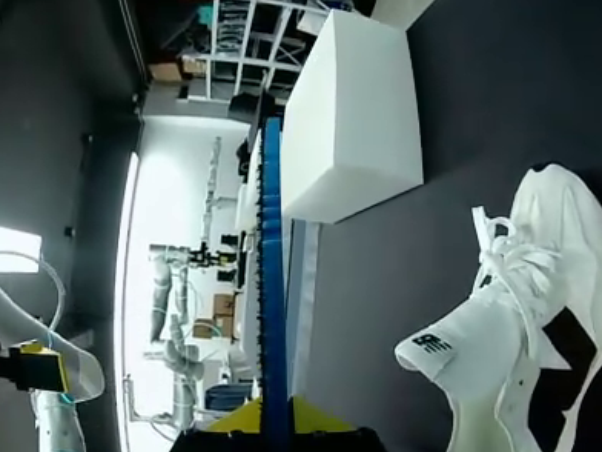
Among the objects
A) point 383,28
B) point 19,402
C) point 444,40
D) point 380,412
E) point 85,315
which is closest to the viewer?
point 444,40

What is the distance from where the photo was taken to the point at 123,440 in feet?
12.19

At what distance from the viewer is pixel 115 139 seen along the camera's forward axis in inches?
168.72

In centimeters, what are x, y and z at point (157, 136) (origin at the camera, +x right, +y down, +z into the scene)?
(-215.6, -145.5, 450.2)

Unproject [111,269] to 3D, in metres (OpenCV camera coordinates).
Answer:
(-2.733, 0.548, 4.060)

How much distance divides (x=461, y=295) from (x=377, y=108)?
0.906 ft

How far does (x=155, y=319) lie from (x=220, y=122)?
382.6 centimetres

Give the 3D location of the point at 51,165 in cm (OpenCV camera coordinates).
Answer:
(-304.6, -90.9, 310.0)

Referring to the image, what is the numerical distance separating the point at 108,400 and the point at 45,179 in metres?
3.38

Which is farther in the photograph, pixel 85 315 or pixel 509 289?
pixel 85 315

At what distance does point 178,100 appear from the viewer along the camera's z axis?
4.57m

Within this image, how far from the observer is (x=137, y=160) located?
4425 mm

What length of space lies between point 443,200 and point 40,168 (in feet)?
13.51

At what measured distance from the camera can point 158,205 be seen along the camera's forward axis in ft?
14.38

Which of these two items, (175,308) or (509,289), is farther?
(175,308)

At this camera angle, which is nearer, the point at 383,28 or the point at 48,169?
the point at 383,28

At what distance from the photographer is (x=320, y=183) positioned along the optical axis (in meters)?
0.48

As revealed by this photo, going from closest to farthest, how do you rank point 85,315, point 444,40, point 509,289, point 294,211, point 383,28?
point 509,289
point 444,40
point 383,28
point 294,211
point 85,315

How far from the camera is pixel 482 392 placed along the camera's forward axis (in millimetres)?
137

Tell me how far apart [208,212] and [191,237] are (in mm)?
686

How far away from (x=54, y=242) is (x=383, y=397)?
14.699 ft

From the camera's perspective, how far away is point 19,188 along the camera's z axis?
2.48 metres

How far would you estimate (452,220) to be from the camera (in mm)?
373
